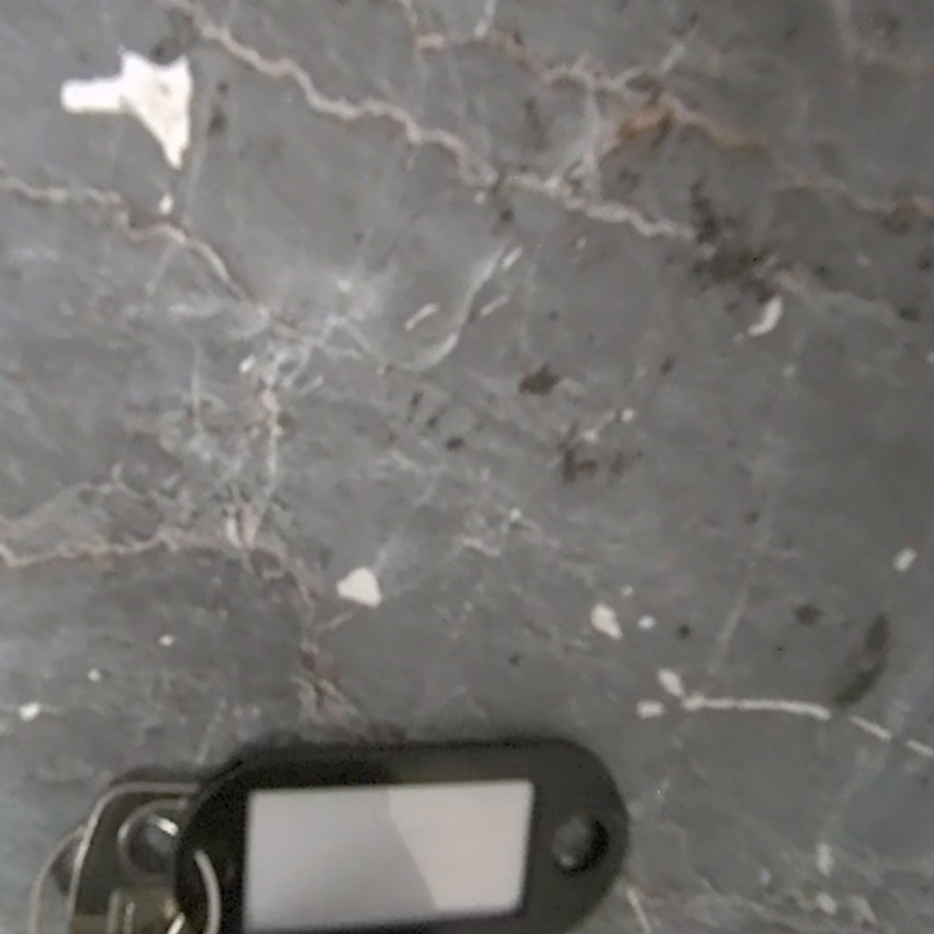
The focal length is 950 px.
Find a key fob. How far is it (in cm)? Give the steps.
Location: (443, 845)
Edges: (177, 865), (627, 829)
Span in pixels = sqrt((627 - 177)^2 + (865 - 829)^2) = 451 px
Real span ≈ 4.8 cm
Depth = focal length * real span / span in pixels = 950 * 4.8 / 451 = 10.1 cm
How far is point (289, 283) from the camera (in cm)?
8.7
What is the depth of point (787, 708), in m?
0.105
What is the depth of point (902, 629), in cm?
10.5
